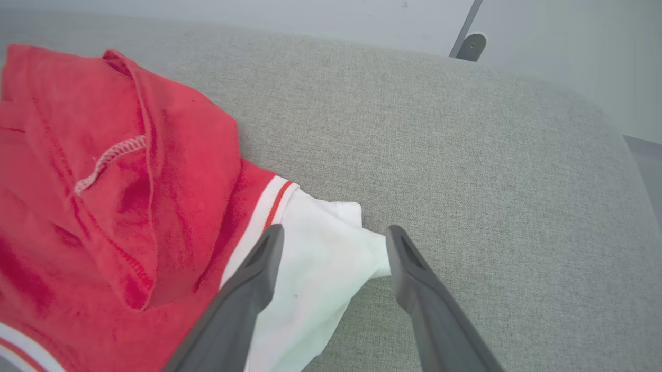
From where the picture was taken, point (91,363) is about 5.1 inches away.
Point (126,350) is at a depth of 5.3 inches.
From the viewpoint of this photo, point (366,92) is 9.6 inches away.
The real-world distance between point (432,160) and point (184,74) is approximately 9.3 inches.
Seen from the camera, point (372,96) lies at a depth of 9.5 inches.
